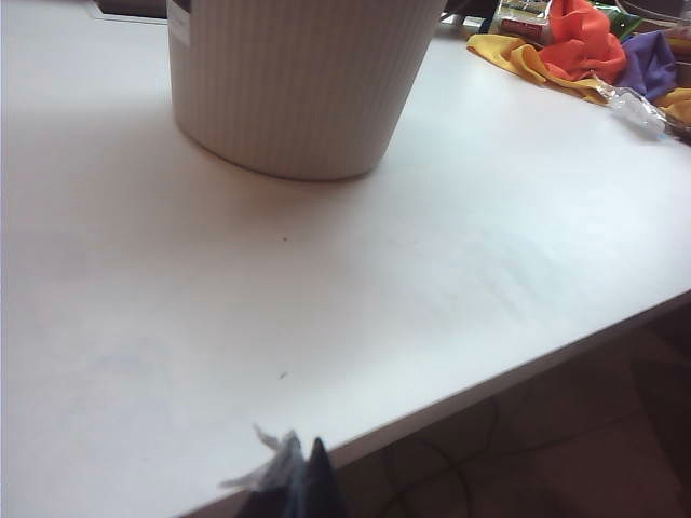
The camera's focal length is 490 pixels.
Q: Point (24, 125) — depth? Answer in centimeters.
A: 35.3 cm.
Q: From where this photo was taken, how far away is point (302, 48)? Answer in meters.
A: 0.315 m.
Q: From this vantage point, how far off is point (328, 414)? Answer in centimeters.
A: 23.7 cm.
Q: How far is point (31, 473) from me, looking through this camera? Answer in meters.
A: 0.184 m.
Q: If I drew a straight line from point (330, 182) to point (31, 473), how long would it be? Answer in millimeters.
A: 281 mm.
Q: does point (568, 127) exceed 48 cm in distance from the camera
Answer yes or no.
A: Yes.
